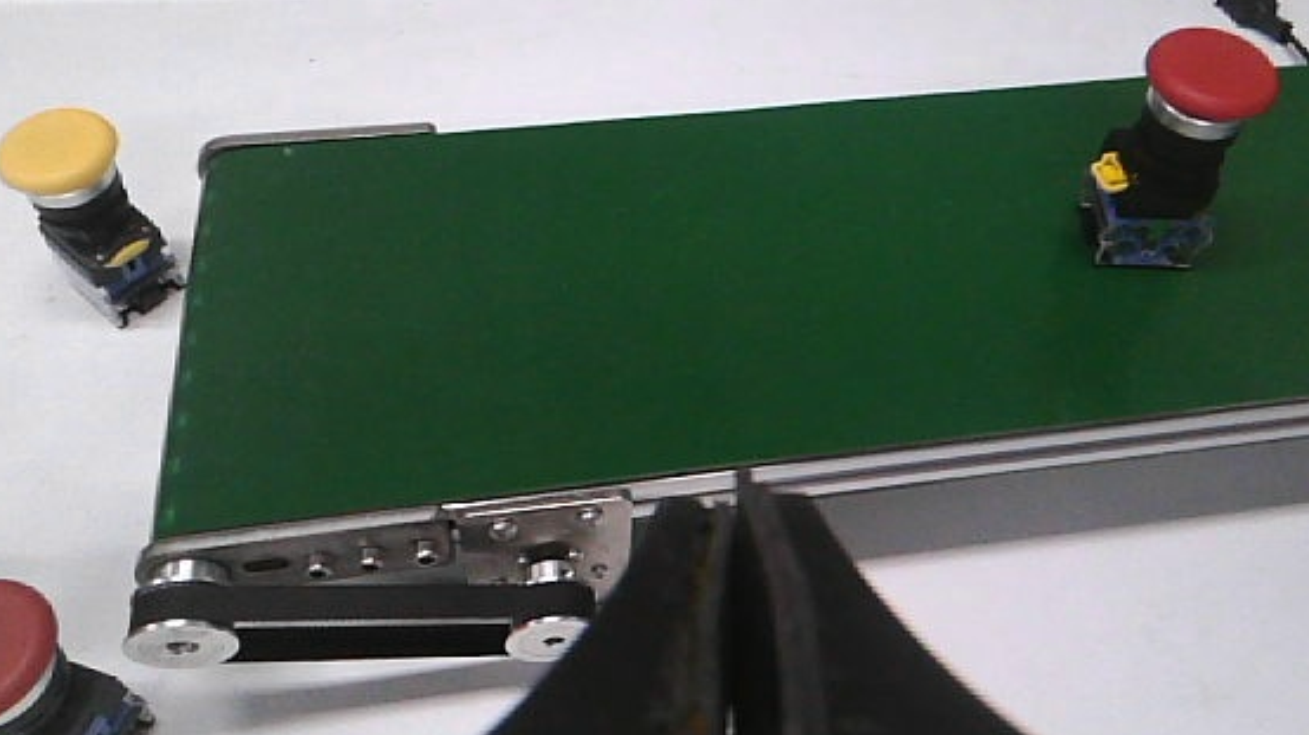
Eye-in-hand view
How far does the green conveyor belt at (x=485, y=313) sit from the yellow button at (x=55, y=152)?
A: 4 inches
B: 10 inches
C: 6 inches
C
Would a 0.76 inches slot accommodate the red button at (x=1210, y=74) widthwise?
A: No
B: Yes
A
